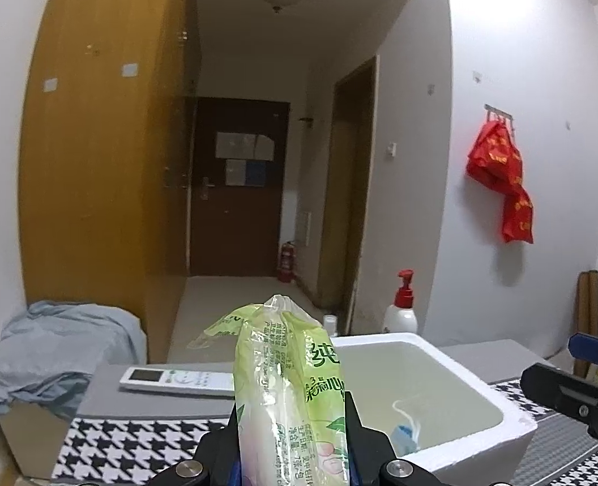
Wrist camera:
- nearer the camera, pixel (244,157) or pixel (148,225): pixel (148,225)
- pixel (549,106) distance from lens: 1.56 m
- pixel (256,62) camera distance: 3.66 m
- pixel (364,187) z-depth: 2.38 m
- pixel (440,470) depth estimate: 0.15 m
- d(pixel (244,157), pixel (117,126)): 2.67 m
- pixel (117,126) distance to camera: 1.21 m
